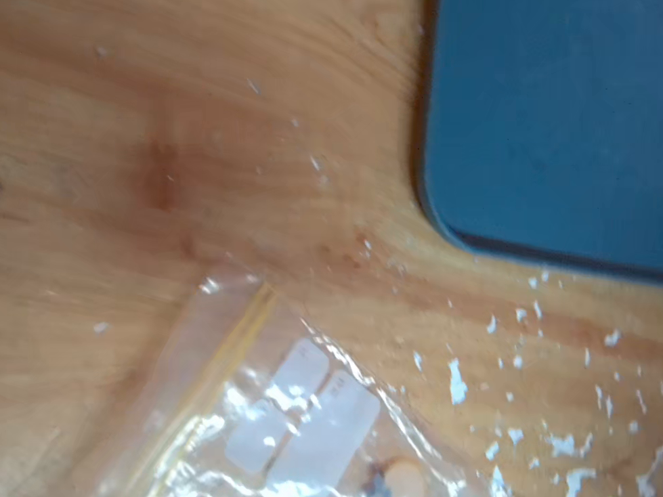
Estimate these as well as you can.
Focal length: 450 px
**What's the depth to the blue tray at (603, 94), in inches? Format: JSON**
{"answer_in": 10.3}

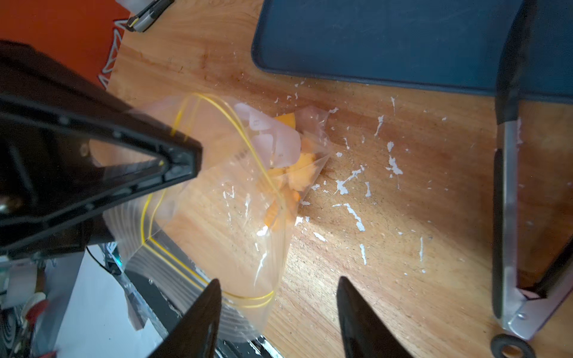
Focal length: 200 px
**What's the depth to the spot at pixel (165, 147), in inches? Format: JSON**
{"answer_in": 3.7}

